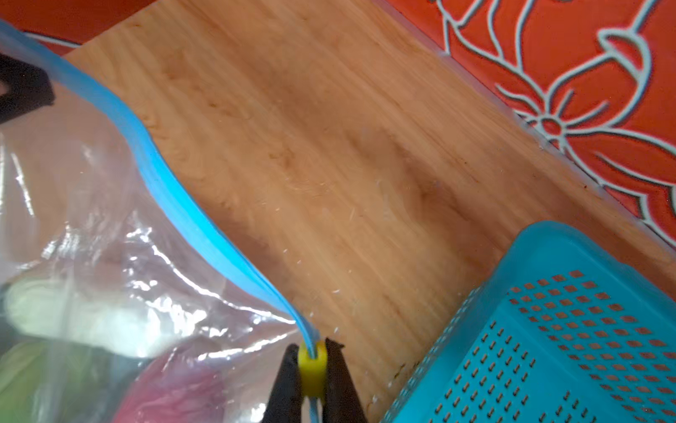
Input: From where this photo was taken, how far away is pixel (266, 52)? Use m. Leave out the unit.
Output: 0.36
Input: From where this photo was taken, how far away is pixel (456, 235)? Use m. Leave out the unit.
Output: 0.32
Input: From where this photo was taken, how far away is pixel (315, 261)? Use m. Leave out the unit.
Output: 0.30
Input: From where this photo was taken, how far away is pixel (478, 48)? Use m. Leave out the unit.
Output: 0.37
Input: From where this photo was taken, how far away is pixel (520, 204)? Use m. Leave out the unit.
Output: 0.34
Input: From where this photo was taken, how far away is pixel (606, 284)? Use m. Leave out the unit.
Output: 0.22
